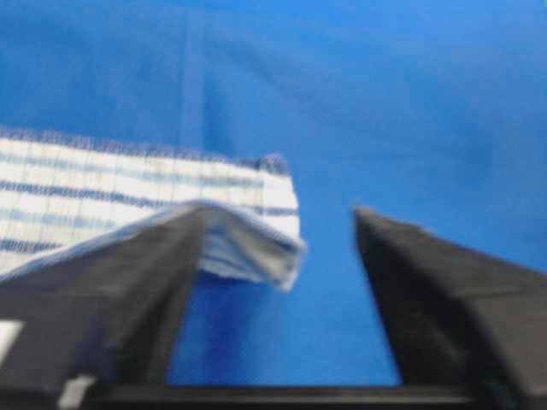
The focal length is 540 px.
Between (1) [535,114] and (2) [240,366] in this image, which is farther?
(1) [535,114]

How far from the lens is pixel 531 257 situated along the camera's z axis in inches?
11.53

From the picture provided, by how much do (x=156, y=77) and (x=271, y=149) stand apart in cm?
7.3

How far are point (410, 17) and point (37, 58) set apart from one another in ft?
0.757

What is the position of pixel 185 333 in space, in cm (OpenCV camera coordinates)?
(-3.4, 5.7, 23.5)

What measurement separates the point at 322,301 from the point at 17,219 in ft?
0.466

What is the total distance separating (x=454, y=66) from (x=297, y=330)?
20.4 cm

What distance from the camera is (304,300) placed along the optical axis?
25.4cm

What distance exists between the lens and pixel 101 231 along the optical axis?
24.3 centimetres

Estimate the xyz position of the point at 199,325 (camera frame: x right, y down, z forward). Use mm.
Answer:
(-28, 54, 238)

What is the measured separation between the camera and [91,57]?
0.288 meters

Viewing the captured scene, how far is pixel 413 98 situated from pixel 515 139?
68 millimetres

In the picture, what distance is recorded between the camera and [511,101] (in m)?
0.342

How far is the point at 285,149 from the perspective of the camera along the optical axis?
0.289 metres

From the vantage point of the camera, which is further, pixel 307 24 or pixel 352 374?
pixel 307 24

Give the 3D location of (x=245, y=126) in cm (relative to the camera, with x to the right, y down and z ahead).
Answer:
(-1.0, -4.0, 29.0)

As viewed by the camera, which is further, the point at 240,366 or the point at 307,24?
the point at 307,24

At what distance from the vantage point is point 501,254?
0.289 meters

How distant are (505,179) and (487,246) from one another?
48 millimetres

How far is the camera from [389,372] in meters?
0.247

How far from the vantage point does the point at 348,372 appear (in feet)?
0.796
